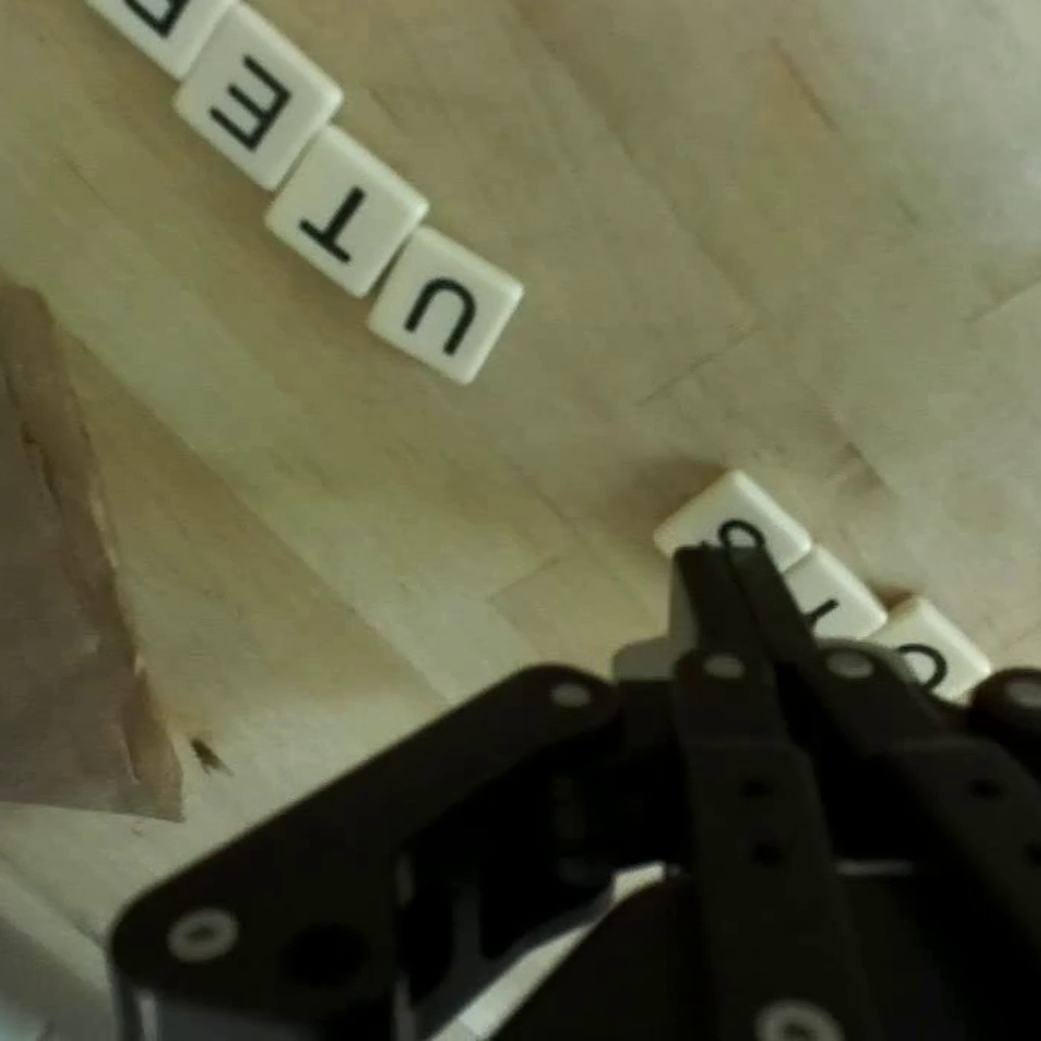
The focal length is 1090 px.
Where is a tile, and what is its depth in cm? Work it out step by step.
Location: (256, 101)
Edges: (201, 49), (308, 143)
Size in pixels = sqrt((308 - 201)^2 + (143 - 49)^2) = 142 px
Physical size: about 1.9 cm
Depth = focal length * physical size / size in pixels = 1090 * 1.9 / 142 = 14.6 cm
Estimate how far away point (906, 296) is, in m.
0.15
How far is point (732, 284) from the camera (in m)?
0.16
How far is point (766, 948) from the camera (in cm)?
7.5
